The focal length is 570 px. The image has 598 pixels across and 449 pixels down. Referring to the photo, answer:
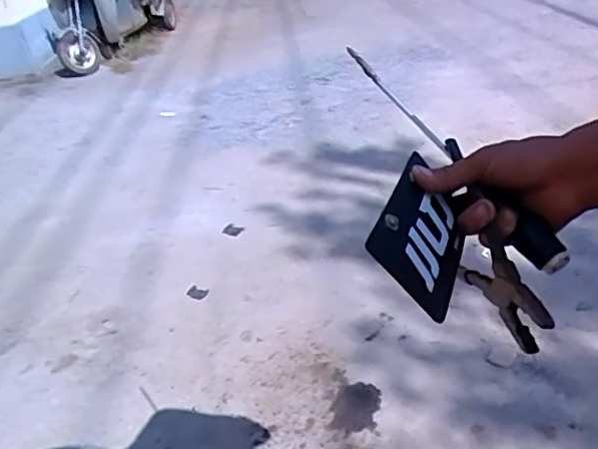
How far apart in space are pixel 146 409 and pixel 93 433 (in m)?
0.152

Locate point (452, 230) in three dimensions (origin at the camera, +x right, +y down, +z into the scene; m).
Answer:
(0.131, 0.005, 0.485)

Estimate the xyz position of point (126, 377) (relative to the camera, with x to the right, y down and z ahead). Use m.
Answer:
(-0.527, 0.468, 1.750)

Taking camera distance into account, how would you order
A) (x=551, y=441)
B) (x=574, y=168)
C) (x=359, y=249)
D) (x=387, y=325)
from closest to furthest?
(x=574, y=168)
(x=551, y=441)
(x=387, y=325)
(x=359, y=249)

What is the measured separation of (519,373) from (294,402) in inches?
25.19

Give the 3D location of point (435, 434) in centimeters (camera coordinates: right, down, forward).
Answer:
(35.3, 54.4, 147.7)

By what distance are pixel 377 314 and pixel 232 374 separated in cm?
50.7

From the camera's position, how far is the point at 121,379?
5.719ft

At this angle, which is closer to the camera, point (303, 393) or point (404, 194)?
point (404, 194)

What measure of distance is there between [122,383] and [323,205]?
1.148m

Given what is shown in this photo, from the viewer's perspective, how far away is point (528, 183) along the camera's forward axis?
0.457m

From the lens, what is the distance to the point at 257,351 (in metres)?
1.825

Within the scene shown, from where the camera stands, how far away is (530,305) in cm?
41.9

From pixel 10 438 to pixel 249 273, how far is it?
0.949 metres

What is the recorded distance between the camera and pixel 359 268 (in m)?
2.107

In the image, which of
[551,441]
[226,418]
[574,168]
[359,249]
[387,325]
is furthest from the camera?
[359,249]

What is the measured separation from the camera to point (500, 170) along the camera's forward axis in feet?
1.496

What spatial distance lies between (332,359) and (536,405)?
587 millimetres

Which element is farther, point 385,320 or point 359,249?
point 359,249

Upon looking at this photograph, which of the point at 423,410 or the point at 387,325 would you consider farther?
the point at 387,325

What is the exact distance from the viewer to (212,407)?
164.6 cm

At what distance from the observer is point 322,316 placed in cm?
193.9

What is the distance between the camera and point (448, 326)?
1778 millimetres
